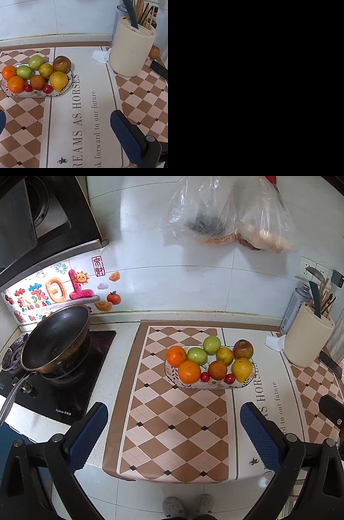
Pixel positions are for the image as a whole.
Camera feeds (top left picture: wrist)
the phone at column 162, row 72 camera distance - 54 cm
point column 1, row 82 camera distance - 42 cm
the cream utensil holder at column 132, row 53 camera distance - 42 cm
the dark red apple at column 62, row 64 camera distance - 43 cm
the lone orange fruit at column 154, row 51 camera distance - 57 cm
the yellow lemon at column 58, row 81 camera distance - 41 cm
